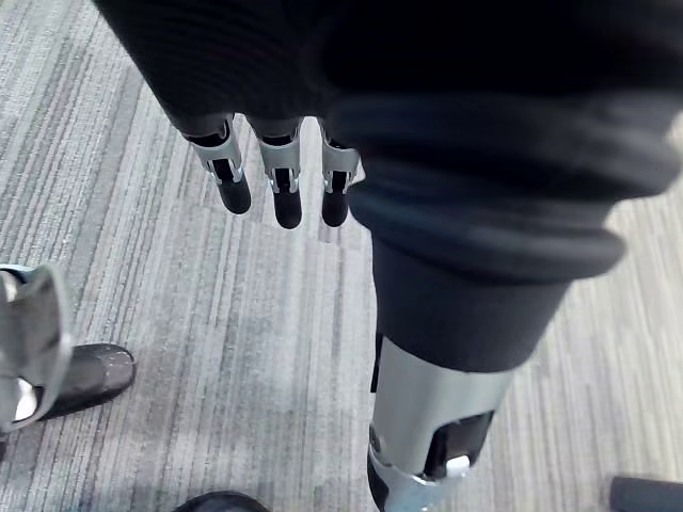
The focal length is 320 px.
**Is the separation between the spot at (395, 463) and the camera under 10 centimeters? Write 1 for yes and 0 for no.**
1

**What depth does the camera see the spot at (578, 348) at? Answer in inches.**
28.7 inches

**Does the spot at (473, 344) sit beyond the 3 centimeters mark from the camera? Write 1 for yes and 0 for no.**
1

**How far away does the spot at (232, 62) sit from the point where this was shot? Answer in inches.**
2.8 inches

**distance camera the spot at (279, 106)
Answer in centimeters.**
8.3 centimeters

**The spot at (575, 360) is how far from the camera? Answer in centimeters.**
71.1 centimeters

